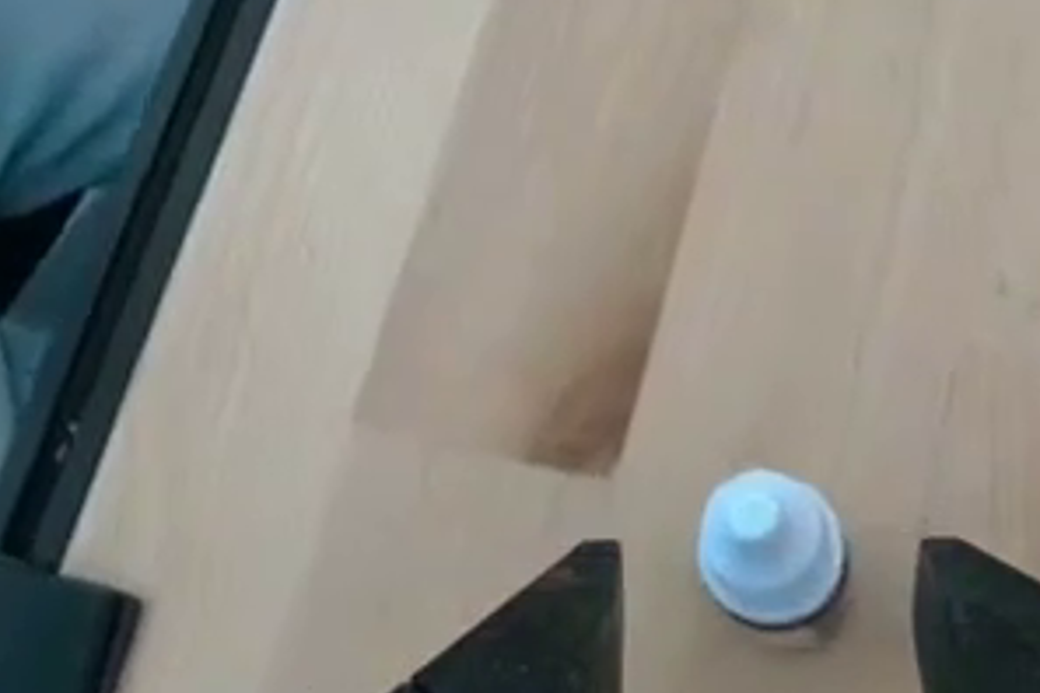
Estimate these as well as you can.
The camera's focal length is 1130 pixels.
Depth to the bottle, please.
[A] 7 in
[B] 11 in
[C] 5 in
[D] 3 in
Answer: [C]
